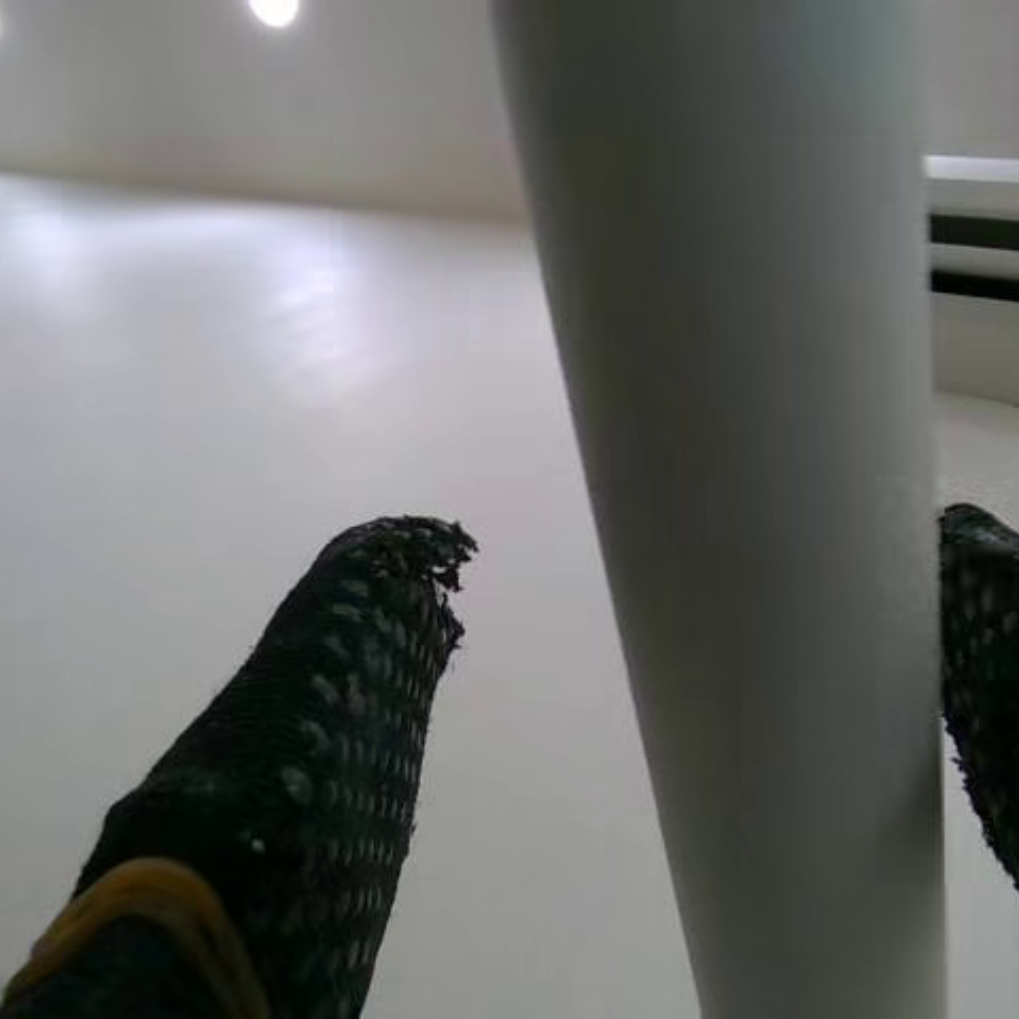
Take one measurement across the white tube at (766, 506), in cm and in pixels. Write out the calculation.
Physical span ≈ 2.9 cm
Edge pixels: (598, 515), (930, 498)
Apparent span = √((930 − 598)² + (515 − 498)²) = 332 px
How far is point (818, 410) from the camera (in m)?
0.066
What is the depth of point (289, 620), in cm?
7.5
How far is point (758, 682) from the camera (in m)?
0.074
